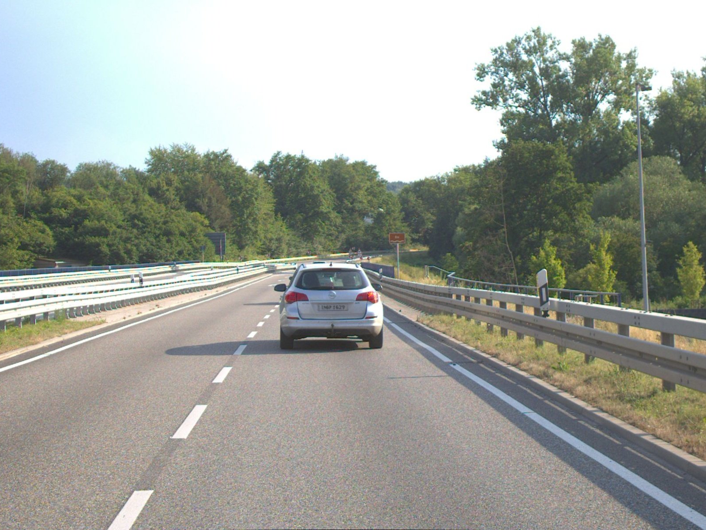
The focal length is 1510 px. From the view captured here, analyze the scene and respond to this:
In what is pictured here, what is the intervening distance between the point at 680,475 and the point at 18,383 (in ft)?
40.1

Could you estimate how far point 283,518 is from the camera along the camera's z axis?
943 cm

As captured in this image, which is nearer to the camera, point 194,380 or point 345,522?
point 345,522

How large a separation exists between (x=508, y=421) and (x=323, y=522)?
673 centimetres

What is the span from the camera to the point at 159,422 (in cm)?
1540

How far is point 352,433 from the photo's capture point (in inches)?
564

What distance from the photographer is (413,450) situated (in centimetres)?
1297

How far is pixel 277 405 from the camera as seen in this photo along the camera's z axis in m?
17.4

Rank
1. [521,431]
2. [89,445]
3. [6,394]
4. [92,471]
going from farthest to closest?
[6,394], [521,431], [89,445], [92,471]

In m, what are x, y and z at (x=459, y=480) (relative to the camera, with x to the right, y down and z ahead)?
(0.78, 1.57, 11.10)

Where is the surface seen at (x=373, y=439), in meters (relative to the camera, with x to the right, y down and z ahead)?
(0.18, 1.60, 13.95)

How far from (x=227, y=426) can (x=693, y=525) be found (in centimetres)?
669

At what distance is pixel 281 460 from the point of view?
1243 centimetres

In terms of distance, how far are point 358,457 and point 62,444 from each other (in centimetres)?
275

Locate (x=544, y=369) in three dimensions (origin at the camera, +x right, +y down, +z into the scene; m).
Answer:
(2.67, 1.45, 21.15)

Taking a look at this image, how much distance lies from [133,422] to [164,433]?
1.05m

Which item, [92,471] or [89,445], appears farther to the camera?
[89,445]

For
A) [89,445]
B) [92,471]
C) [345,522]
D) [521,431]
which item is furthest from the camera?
[521,431]

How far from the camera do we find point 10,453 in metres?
12.6

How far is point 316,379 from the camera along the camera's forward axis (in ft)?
71.2

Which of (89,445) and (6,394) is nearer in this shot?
(89,445)

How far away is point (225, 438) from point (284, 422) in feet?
4.89

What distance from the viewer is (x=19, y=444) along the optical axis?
13257 millimetres
